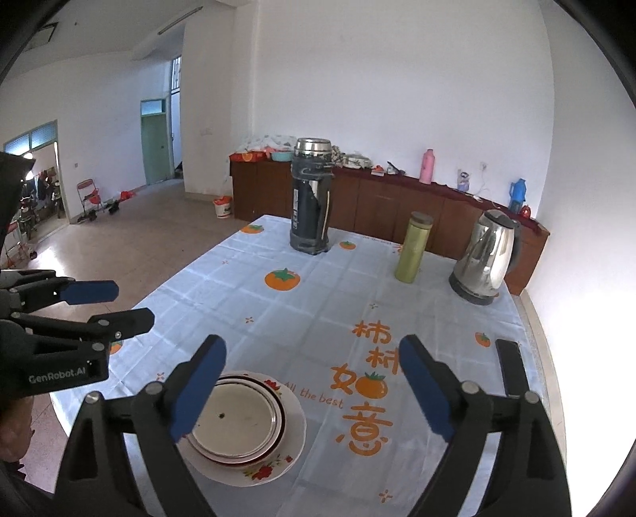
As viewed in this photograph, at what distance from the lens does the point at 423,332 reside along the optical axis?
0.48 m

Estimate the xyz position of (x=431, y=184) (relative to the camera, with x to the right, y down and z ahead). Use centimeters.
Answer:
(124.1, -90.2, 216.4)

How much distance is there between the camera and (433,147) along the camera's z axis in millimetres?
2052

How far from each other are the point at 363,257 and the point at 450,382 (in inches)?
26.12

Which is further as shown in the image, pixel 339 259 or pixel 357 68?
pixel 357 68

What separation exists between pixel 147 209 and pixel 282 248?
13.083 ft

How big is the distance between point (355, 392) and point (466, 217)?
2181mm

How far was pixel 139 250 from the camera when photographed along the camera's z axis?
7.555 feet

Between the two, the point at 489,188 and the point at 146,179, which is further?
the point at 146,179

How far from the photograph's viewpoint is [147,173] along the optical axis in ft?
15.42

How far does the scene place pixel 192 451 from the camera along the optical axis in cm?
22.4

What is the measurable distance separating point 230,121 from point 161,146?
349.1 cm

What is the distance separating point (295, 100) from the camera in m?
2.39

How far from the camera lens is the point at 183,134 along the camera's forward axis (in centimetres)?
326.5

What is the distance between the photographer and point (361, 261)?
2.333 feet

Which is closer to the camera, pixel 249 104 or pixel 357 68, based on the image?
pixel 357 68

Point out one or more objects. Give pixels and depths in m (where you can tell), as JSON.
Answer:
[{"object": "wooden sideboard", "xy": [390, 207], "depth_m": 2.201}, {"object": "pale dish", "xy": [235, 422]}, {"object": "white flowered plate", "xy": [288, 457], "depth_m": 0.236}]

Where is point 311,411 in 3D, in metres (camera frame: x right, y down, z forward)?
(0.001, 0.214, 0.332)
